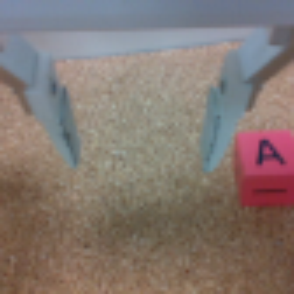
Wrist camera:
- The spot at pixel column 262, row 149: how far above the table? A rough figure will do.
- Approx. 3 centimeters
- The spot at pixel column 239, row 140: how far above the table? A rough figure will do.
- Approx. 3 centimeters
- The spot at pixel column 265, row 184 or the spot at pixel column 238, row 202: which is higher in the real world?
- The spot at pixel column 265, row 184
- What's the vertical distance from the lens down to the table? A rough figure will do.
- Approx. 21 centimeters
